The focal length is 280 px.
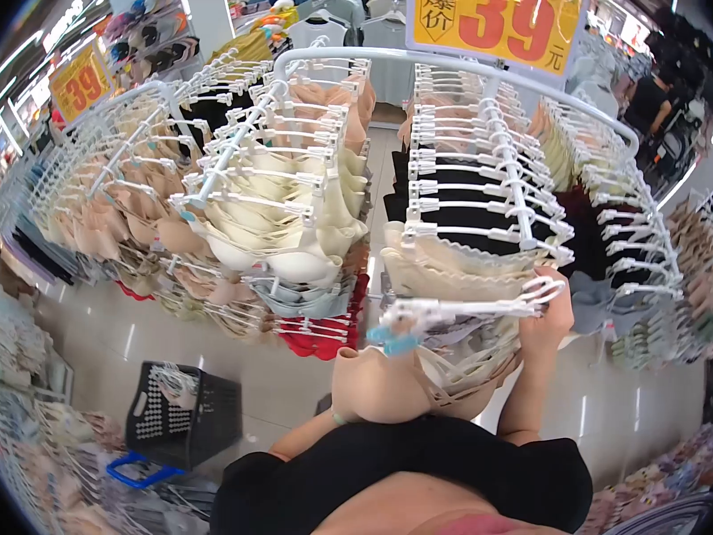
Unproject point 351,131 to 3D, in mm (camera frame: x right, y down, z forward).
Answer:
(-14, -328, 606)

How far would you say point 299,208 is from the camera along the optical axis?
0.36 meters

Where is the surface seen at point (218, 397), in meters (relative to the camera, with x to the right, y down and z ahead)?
(-0.628, 0.589, 1.027)

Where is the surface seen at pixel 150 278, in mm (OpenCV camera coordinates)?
(-751, 40, 791)

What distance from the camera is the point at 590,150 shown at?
0.41m

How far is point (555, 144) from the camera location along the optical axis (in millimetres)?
516

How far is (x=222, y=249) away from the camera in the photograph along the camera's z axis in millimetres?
518

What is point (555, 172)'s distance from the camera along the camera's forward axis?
53.1 centimetres

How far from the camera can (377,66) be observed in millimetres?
1570

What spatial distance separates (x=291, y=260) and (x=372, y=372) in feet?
0.99

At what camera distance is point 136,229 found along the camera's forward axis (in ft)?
1.77

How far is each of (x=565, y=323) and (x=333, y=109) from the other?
1.682ft

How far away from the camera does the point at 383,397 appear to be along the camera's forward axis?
11.39 inches

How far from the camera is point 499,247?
1.338 ft
